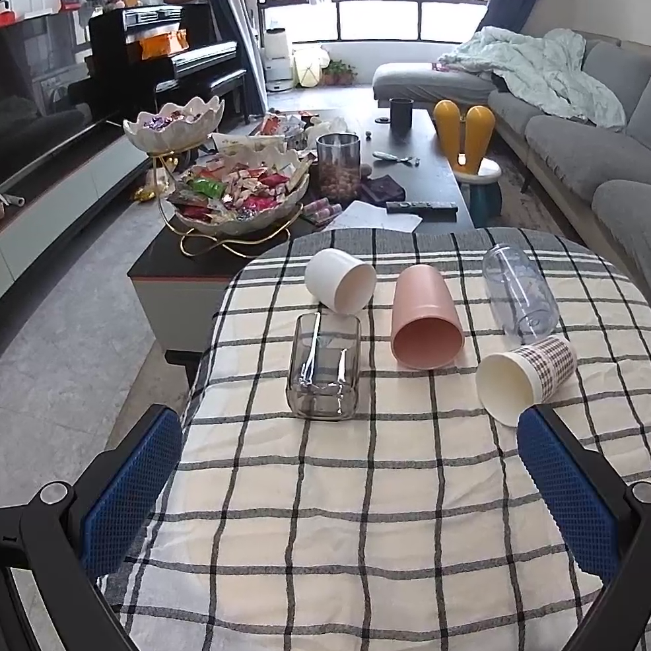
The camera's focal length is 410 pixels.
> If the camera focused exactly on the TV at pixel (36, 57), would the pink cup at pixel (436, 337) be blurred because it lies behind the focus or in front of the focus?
in front of the focus
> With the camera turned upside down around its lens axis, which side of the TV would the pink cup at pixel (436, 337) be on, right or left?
left
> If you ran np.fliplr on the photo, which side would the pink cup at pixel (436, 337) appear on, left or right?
left
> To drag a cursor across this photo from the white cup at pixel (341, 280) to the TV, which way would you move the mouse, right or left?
left
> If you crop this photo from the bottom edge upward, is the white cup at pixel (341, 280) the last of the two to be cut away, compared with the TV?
no
